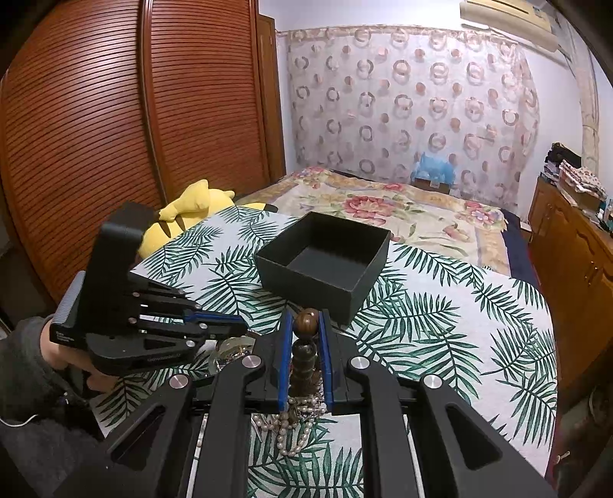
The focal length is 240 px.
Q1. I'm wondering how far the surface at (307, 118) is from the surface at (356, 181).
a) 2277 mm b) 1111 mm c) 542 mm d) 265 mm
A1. b)

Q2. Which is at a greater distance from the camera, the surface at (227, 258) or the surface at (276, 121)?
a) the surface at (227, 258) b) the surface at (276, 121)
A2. b)

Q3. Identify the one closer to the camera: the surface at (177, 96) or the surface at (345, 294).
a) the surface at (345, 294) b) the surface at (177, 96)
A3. a)

